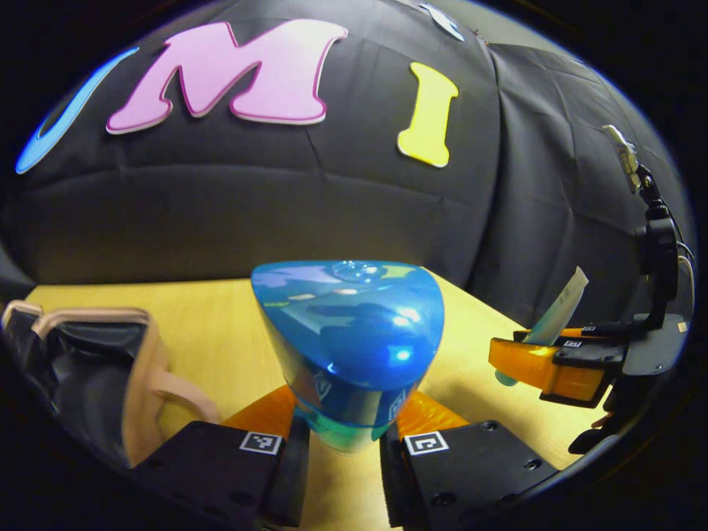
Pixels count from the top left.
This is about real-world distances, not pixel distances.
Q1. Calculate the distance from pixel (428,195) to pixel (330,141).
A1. 25.6 cm

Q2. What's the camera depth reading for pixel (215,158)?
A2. 27.5 cm

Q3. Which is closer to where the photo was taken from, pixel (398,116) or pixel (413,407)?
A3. pixel (413,407)

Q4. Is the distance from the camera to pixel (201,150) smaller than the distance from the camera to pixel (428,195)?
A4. yes

